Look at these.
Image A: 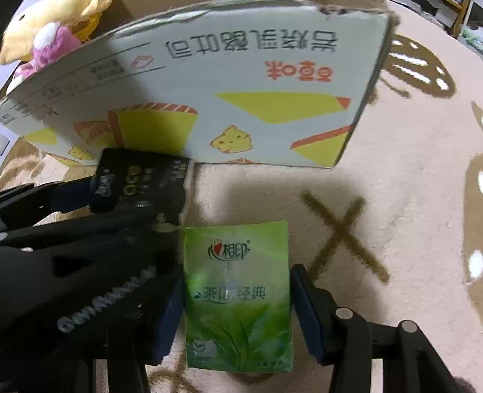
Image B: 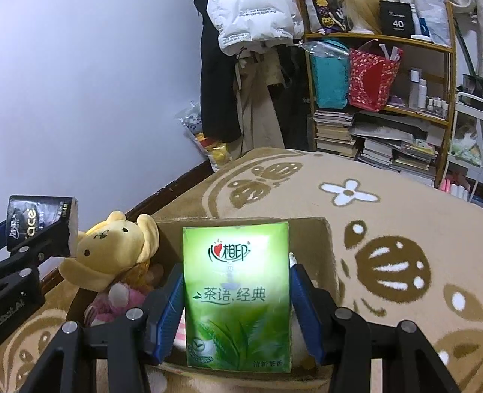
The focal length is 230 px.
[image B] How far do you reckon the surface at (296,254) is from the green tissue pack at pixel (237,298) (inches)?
Estimated: 6.0 in.
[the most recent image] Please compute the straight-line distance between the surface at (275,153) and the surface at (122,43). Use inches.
roughly 36.1 in
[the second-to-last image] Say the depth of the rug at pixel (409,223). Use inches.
I'd estimate 4.8 in.
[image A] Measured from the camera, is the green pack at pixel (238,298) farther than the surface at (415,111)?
Nope
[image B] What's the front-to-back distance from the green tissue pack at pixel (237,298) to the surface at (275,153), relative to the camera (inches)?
Something like 19.9 in.
